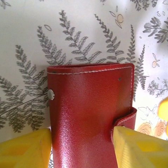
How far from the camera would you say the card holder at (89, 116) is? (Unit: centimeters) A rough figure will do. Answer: Roughly 9 cm
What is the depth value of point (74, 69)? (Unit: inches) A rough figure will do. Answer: Roughly 3 in
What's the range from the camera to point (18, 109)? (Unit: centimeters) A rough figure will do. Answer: Roughly 8 cm
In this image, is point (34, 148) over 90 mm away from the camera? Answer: No
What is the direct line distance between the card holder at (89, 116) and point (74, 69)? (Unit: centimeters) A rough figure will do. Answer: Roughly 3 cm
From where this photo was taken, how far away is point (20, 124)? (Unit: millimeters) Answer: Roughly 87 mm
